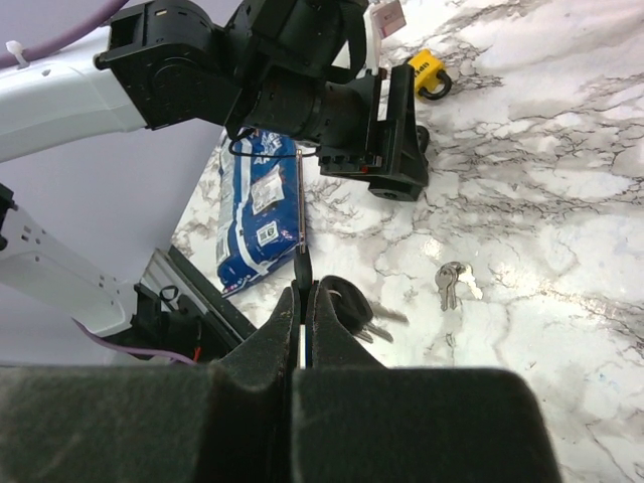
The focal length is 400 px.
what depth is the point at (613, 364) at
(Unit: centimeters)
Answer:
I'd say 27.3 centimeters.
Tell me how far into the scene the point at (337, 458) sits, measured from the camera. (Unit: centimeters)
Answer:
The depth is 3.0 centimeters.
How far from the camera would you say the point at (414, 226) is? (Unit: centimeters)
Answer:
That's 42.0 centimeters.
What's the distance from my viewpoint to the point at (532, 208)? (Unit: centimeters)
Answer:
It's about 34.3 centimeters away.
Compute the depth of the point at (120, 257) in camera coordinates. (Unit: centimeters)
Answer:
I'd estimate 79.9 centimeters.
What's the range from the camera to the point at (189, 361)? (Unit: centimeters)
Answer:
About 59.6 centimeters.
